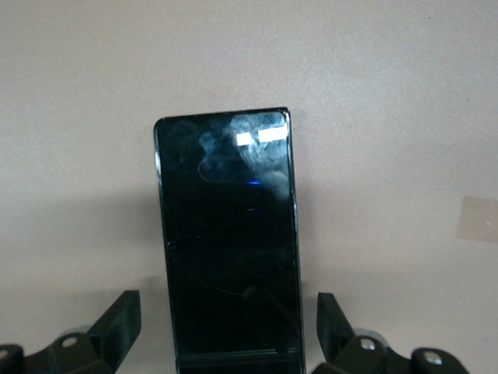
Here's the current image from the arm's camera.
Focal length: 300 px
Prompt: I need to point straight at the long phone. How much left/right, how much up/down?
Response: 1 mm to the left and 34 mm up.

